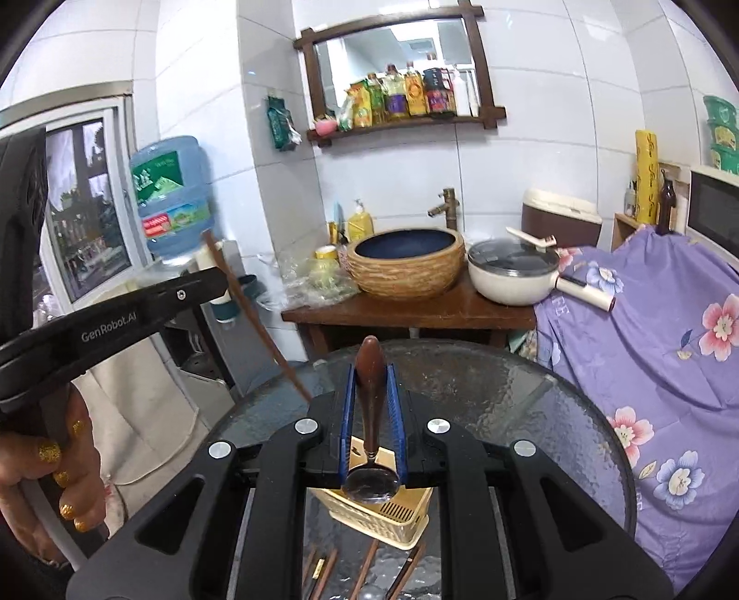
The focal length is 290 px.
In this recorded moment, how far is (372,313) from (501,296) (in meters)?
0.370

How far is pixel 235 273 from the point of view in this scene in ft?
3.042

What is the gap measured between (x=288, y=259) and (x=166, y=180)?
49.8 cm

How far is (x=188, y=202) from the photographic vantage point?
0.716 meters

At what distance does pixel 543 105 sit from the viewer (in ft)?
2.394

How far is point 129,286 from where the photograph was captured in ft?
2.527

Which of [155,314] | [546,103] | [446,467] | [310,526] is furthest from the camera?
[546,103]

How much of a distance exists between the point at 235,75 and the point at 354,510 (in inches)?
42.46

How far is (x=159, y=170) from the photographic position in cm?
60.9

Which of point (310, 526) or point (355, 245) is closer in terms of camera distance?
point (310, 526)

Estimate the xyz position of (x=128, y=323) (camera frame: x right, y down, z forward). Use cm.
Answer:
(-7.7, 0.8, 6.7)

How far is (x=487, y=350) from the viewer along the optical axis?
60.0cm

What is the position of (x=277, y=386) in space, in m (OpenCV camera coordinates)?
(-0.206, 0.201, 0.595)

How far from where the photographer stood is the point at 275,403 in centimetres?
55.0

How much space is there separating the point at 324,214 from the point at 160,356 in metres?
0.927

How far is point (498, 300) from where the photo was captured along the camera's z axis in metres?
0.733

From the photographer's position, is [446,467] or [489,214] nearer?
[446,467]
